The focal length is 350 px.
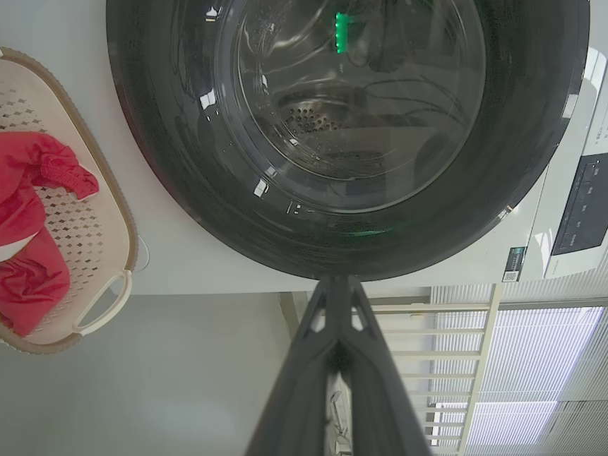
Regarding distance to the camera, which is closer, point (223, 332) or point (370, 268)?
point (370, 268)

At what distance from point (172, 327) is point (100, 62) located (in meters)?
0.636

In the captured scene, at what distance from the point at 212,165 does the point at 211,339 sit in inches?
30.37

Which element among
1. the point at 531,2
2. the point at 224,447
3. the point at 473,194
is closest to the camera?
the point at 531,2

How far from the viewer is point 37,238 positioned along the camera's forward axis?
0.446 m

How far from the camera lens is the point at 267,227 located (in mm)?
488

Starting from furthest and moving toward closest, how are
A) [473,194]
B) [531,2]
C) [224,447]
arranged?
[224,447], [473,194], [531,2]

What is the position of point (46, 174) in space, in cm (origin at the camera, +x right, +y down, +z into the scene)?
(-31.9, -6.6, 45.9)

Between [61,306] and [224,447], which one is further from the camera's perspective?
[224,447]

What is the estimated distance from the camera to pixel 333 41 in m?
0.438

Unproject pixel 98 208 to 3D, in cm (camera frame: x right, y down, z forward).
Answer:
(-29.4, -2.7, 52.8)

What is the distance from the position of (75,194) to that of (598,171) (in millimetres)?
699

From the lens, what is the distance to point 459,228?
1.471 feet

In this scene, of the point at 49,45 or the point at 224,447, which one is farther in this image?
the point at 224,447

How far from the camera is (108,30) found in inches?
15.46

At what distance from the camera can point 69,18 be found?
421mm

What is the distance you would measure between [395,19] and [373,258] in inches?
11.74

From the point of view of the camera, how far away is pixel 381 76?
1.440ft

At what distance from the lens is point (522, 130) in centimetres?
38.0

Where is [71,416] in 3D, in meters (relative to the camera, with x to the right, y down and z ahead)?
(-0.379, 0.308, 0.568)

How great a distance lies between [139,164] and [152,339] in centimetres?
46.7

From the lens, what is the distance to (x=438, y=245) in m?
0.462

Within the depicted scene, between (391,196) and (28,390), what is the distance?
587 millimetres
